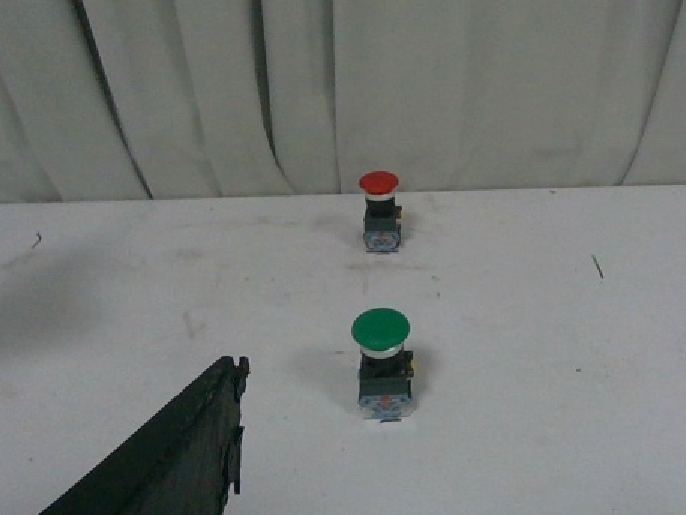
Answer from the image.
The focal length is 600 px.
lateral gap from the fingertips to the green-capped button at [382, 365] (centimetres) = 3.0 to the left
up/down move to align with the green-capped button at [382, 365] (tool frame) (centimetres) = 21.1 down
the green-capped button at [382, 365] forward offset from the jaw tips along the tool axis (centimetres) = 22.2
